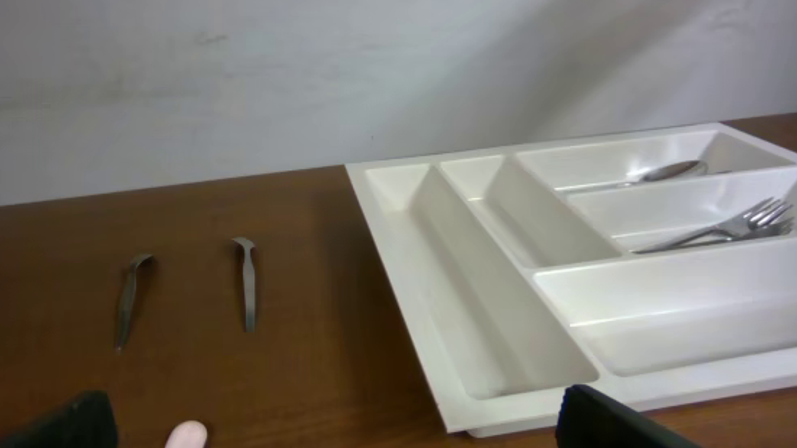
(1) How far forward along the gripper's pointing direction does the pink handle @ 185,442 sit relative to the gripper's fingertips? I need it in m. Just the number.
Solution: 0.125
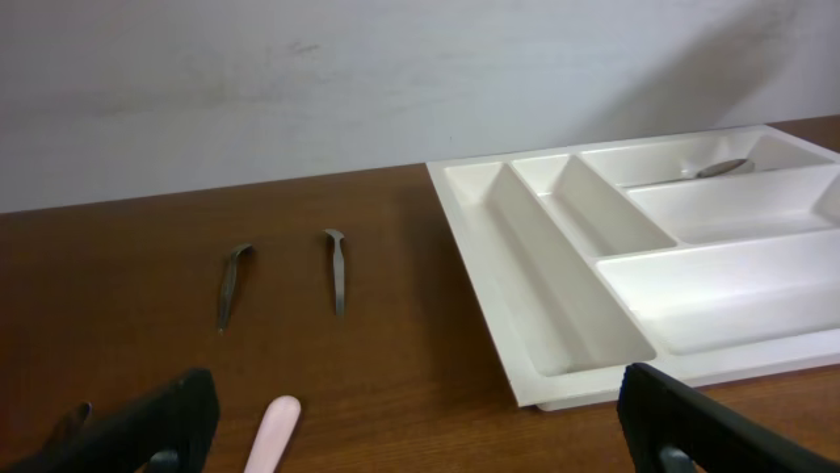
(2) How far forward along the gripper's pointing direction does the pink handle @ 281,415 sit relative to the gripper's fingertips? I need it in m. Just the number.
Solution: 0.125
